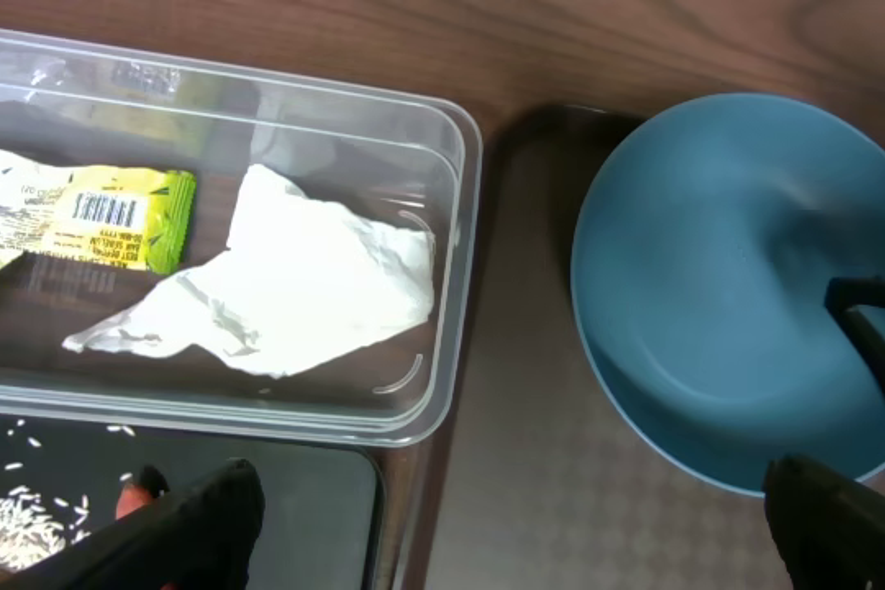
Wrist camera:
* **lateral correction for the wrapper near (100, 217):** left
* **fingertip-to-napkin near (299, 269) lateral offset:** 107 mm left
* **tool tip to the wrapper near (100, 217) along axis:** 174 mm
* **end effector to the napkin near (299, 269) axial:** 173 mm
